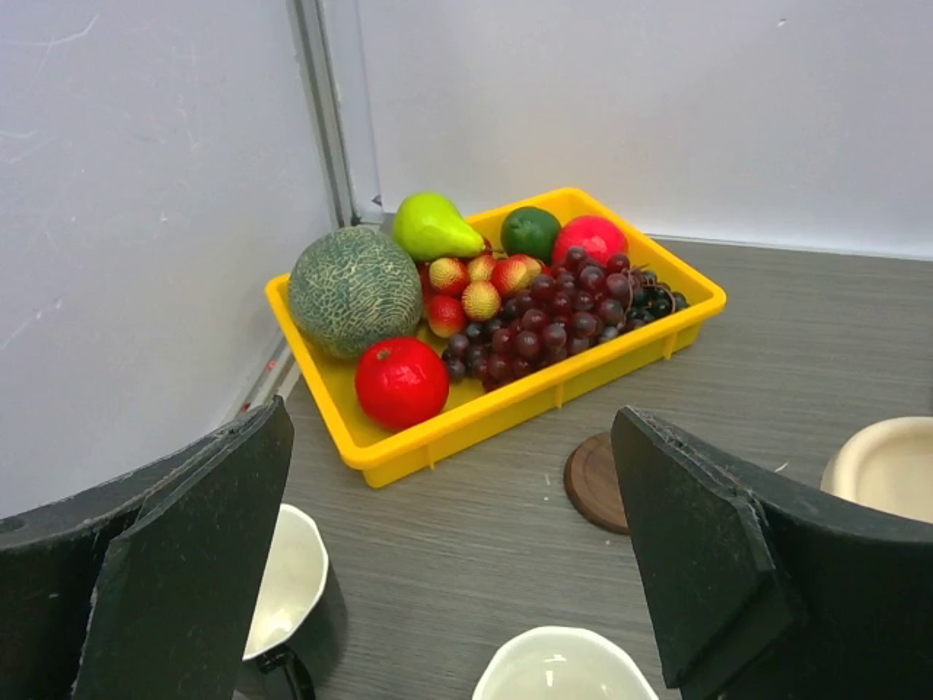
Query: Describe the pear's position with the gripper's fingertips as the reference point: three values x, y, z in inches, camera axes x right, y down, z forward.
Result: (-1.2, -5.1, 14.9)
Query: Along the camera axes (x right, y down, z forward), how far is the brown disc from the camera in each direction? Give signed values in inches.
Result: (3.7, 3.8, 17.2)
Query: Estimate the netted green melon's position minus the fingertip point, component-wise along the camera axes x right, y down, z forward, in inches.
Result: (-3.5, -2.9, 12.5)
